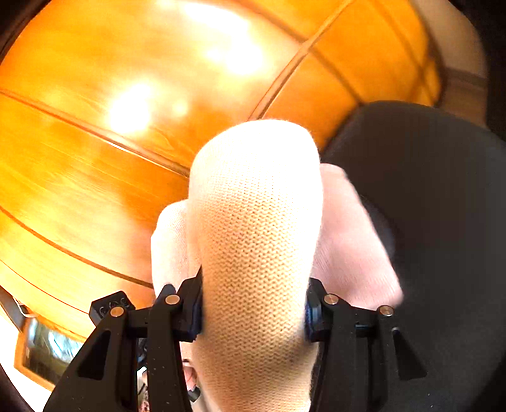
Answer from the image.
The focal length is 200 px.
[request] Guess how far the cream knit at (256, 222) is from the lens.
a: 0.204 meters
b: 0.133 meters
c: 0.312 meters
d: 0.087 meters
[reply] d
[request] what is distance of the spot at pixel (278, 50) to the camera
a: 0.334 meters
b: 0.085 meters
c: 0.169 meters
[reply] a
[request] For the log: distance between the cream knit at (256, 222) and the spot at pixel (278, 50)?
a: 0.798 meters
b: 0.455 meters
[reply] b
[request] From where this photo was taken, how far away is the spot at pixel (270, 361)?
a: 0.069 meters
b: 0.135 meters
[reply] a
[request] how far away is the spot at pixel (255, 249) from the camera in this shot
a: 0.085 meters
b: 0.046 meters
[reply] a
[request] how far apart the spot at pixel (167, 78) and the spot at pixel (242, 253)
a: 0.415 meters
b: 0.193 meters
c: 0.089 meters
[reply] a
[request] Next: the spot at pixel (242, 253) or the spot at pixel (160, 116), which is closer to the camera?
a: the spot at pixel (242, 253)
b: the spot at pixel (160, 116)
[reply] a
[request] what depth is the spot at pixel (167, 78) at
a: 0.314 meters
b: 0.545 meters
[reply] a
